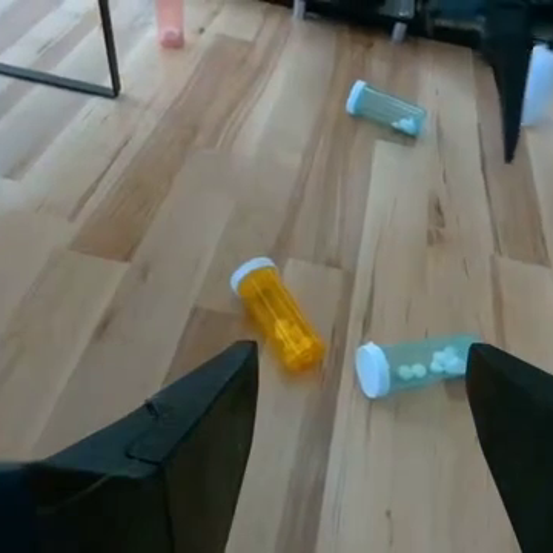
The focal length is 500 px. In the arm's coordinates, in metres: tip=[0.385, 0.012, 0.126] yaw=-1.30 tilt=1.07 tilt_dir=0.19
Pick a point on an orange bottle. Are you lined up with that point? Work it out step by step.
Orange bottle: pixel (260, 291)
Where the gripper would land if it went straight down: (302, 538)
Offset right in the picture: about -0.030 m
Offset up in the picture: about 0.116 m
Picture right, in the arm's axes = (cos(yaw), sin(yaw)) = (cos(-1.30), sin(-1.30)) = (0.267, -0.964)
Picture up, in the arm's axes = (-sin(yaw), cos(yaw)) = (0.964, 0.267)
Move = offset right * picture right + offset up * picture up = -0.030 * (0.267, -0.964) + 0.116 * (0.964, 0.267) = (0.104, 0.060) m
Target = tip + move = (0.385, 0.012) + (0.104, 0.060) = (0.489, 0.072) m
Distance to move = sqrt(0.104^2 + 0.060^2) = 0.120 m
Lined up (within 0.02 m)? 0.120 >= 0.02, so no
